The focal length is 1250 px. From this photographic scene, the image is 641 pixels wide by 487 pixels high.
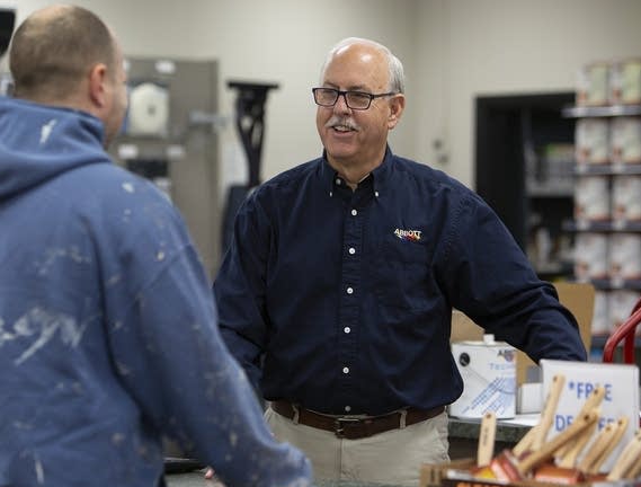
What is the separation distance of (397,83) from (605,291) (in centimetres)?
661

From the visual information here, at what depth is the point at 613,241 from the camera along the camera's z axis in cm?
940

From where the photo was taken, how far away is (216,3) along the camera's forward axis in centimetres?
928

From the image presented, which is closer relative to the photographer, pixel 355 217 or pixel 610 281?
pixel 355 217

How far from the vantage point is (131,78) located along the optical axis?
8597mm

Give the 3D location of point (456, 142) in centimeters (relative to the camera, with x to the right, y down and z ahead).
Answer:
(116, -86, 1065)

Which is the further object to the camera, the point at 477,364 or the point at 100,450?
the point at 477,364

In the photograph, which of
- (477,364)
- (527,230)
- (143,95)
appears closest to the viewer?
(477,364)

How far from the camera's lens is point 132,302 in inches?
63.8

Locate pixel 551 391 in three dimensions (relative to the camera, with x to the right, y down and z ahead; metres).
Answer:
(0.36, 0.23, 1.96)

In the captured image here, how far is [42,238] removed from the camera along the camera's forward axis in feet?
5.33

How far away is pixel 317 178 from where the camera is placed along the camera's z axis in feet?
10.2

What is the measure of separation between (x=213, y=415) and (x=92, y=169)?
36 centimetres

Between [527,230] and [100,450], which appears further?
[527,230]

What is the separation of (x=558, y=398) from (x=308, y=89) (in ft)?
26.1

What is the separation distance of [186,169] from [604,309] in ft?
10.7

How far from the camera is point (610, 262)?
9.43 metres

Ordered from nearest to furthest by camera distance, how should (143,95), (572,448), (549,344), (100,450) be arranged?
(100,450)
(572,448)
(549,344)
(143,95)

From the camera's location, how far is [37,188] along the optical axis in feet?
5.41

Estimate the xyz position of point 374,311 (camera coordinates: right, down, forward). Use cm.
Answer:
(13, 16, 296)

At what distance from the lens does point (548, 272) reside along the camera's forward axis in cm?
1109

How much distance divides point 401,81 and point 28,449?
1830mm

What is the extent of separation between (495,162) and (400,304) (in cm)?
787
